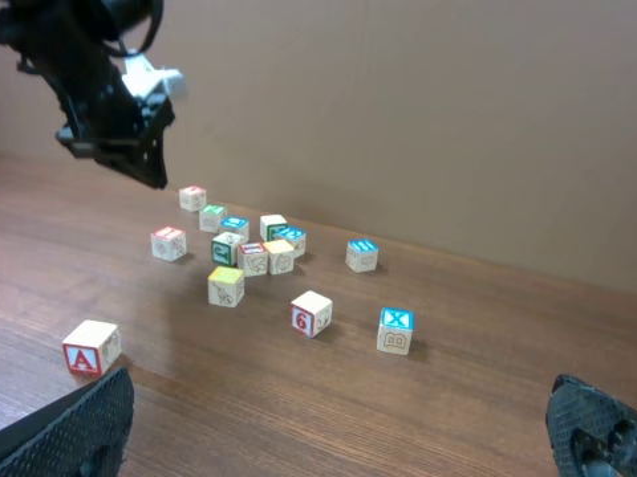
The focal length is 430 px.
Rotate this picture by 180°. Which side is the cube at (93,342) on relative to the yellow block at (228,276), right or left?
right
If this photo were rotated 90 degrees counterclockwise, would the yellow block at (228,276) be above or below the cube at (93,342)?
above
